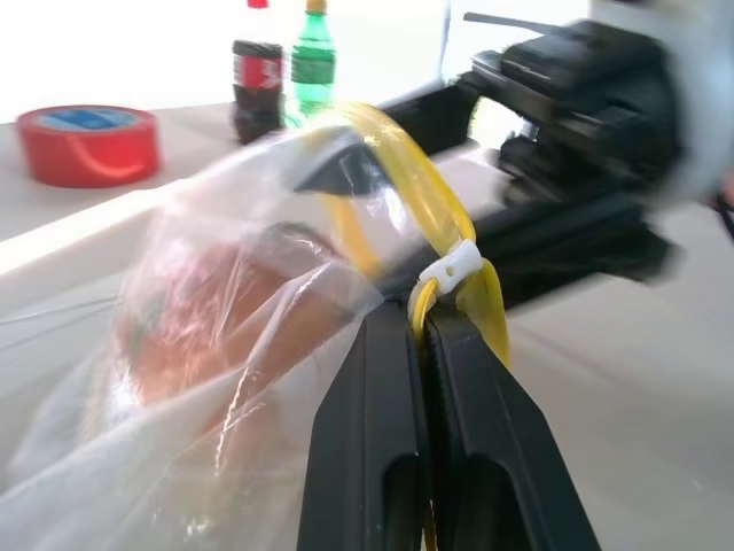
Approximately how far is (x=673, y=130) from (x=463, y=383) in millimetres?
94

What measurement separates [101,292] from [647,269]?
27.3 centimetres

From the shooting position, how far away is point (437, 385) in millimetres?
69

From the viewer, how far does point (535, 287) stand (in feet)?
0.392

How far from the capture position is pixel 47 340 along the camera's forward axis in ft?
0.737

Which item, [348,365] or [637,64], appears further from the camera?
[637,64]

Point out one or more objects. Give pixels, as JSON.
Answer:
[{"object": "clear plastic bag", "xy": [231, 346]}]

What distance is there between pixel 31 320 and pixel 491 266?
0.250 metres

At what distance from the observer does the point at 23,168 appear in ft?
1.361

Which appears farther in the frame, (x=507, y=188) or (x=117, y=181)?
(x=117, y=181)

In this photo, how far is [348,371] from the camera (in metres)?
0.070

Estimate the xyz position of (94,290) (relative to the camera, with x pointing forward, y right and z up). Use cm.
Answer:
(26.5, -16.1, -0.7)

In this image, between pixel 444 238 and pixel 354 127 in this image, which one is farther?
pixel 354 127

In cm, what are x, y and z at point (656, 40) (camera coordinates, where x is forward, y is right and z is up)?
(10.7, 7.0, 5.7)

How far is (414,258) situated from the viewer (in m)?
0.103

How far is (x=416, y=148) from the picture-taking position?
0.117 metres

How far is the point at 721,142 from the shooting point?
4.45 inches

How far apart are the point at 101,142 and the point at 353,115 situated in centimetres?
35.1
